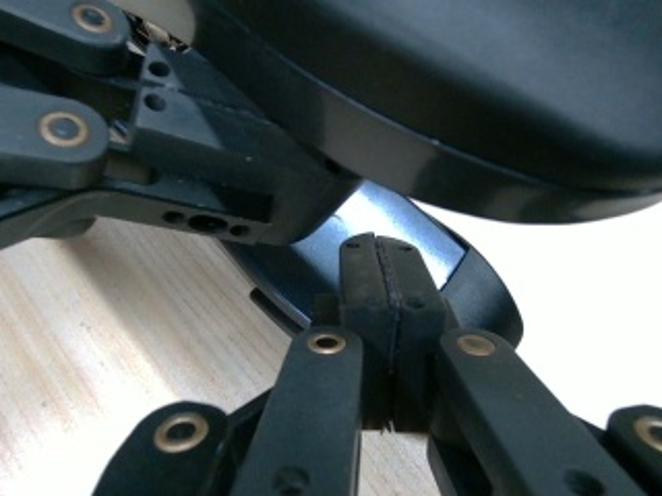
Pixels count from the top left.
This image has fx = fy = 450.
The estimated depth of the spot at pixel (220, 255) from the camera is 13.5cm.
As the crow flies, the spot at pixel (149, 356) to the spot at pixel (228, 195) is 8.0cm.
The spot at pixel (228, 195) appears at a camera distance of 6.1cm.
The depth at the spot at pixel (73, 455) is 11.1cm.
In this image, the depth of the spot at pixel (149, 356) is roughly 12.2cm.
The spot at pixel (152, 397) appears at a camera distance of 11.7cm.
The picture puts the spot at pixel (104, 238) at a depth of 13.6cm.
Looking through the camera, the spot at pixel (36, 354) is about 12.1cm away.
